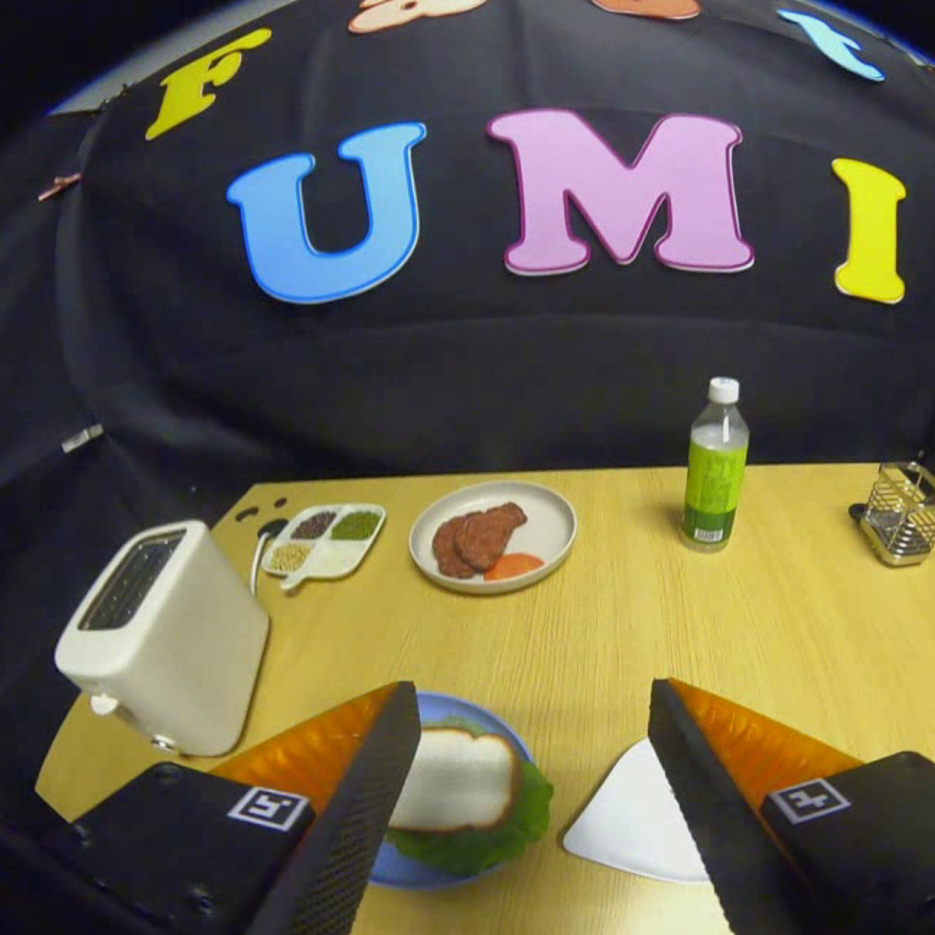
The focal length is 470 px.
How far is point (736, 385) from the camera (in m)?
0.40
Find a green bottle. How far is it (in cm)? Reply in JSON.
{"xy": [720, 435], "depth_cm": 42.3}
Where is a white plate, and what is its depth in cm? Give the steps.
Pixel: (547, 531)
Edges: (410, 537), (573, 537)
Size in pixels = 573 − 410 = 163 px
True size ≈ 20.0 cm
Depth = focal length × true size ÷ size in pixels = 470 × 20.0 ÷ 163 = 57.7 cm
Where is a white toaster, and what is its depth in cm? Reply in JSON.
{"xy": [162, 639], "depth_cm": 26.5}
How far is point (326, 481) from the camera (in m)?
0.77
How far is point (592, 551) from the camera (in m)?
0.54
